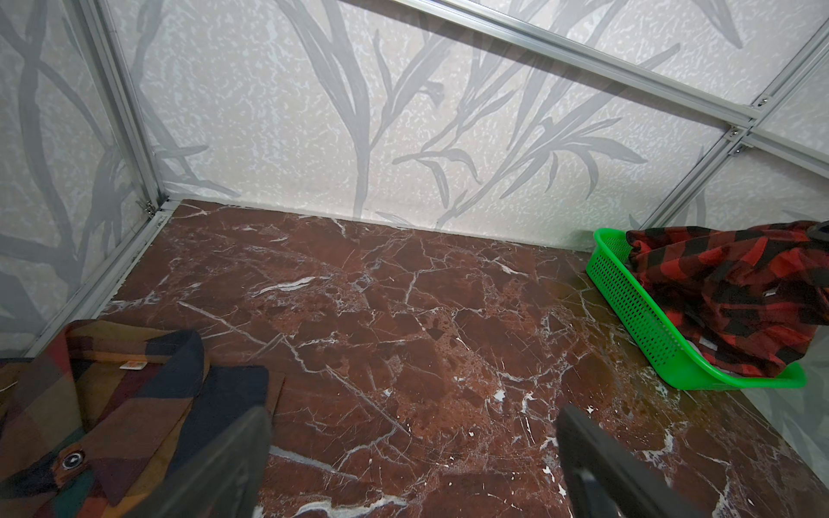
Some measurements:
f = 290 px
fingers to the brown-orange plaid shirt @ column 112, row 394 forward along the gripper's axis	15.2 cm
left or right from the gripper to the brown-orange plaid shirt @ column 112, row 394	left
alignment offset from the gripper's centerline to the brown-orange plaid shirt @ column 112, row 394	30.8 cm to the left, 16.4 cm down
